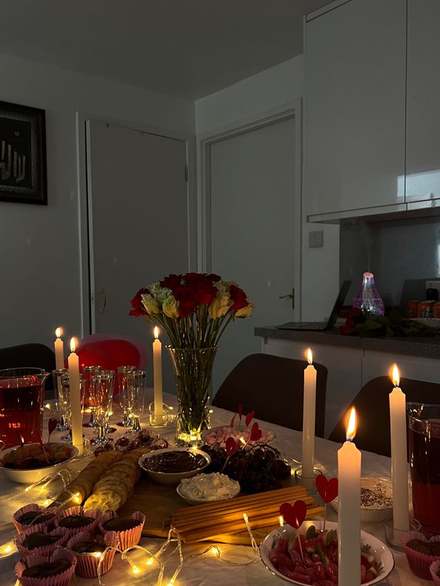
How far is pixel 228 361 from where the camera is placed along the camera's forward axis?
3823mm

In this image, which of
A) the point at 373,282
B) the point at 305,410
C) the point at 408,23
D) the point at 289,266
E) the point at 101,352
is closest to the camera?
the point at 305,410

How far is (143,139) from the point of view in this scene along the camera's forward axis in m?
3.71

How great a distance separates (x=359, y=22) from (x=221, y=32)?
75 centimetres

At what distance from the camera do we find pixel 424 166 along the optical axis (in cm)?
232

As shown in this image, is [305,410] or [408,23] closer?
[305,410]

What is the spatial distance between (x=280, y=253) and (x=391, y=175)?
1155 mm

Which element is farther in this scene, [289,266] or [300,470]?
[289,266]

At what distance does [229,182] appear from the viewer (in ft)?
12.6

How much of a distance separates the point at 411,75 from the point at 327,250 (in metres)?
1.03

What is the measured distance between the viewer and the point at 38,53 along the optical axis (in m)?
3.13

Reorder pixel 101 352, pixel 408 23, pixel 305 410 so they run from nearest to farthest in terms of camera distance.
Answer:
pixel 305 410 < pixel 101 352 < pixel 408 23

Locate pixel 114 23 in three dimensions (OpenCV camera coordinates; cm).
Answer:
(-54, -137, 275)

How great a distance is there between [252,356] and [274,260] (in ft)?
5.73

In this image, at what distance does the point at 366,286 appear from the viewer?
2794mm

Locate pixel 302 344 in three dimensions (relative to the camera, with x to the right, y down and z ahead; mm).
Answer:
(389, 243, 2522)

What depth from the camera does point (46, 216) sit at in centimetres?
329

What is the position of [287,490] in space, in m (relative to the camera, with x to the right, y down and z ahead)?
(0.10, 0.30, 0.81)

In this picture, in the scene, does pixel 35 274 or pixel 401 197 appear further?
pixel 35 274

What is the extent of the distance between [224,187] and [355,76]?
1479 millimetres

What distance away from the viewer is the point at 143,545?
726 millimetres

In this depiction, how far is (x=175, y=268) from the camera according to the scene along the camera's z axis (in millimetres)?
3923

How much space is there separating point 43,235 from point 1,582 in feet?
9.37
